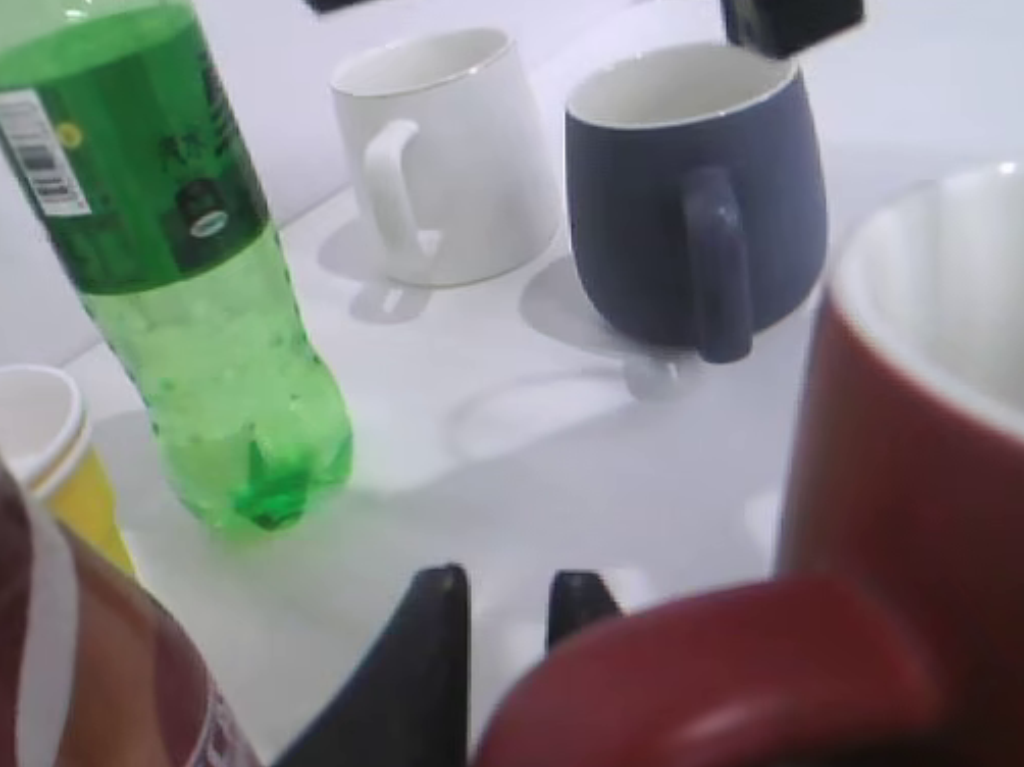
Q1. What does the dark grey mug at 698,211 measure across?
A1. ~8.3 centimeters

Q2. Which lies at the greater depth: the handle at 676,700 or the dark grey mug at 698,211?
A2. the dark grey mug

